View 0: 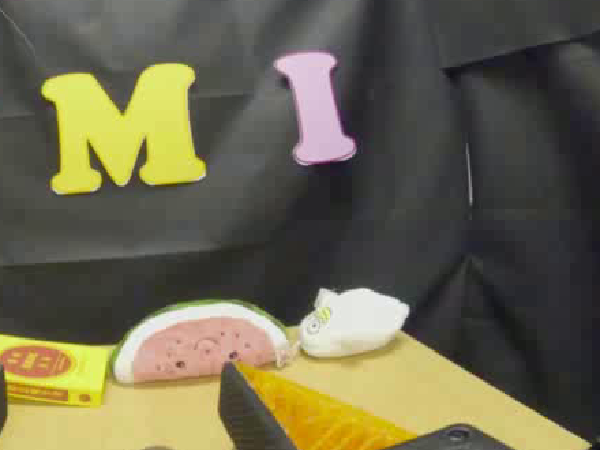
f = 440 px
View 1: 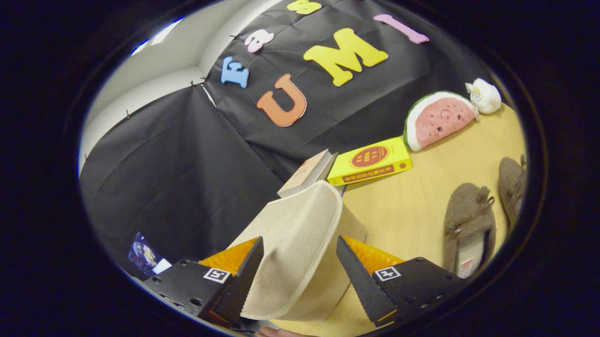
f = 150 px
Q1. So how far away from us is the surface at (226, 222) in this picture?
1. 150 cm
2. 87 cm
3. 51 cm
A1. 2.

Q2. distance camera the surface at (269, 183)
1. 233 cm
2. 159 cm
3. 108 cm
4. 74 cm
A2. 3.

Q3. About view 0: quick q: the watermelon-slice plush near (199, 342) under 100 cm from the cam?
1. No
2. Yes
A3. 2.

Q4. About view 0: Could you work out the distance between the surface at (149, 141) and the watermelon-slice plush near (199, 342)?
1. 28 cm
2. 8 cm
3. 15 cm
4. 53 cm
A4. 4.

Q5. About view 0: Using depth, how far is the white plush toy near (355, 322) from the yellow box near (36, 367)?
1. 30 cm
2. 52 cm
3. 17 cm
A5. 2.

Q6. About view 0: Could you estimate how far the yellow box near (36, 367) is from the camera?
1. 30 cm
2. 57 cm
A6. 2.

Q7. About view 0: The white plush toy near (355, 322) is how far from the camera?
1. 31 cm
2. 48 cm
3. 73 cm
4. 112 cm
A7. 3.

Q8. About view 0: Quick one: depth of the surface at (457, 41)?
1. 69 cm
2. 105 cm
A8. 2.

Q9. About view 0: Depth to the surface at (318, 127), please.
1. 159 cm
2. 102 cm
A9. 2.

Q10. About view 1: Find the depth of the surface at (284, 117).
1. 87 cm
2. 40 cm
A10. 1.

